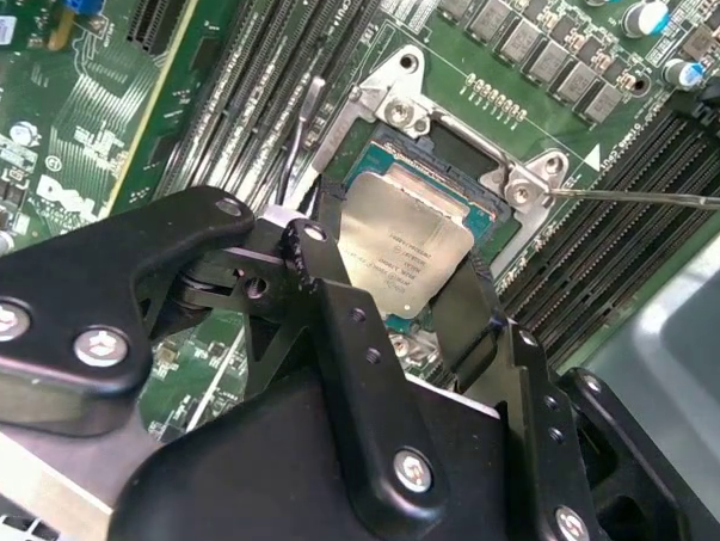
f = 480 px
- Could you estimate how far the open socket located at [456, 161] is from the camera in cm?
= 15.0
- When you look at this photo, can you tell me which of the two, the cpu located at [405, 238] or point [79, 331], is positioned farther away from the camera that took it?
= cpu located at [405, 238]
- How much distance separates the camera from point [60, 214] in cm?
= 16.6
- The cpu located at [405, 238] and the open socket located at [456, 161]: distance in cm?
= 3.0
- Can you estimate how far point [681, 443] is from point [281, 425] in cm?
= 13.1
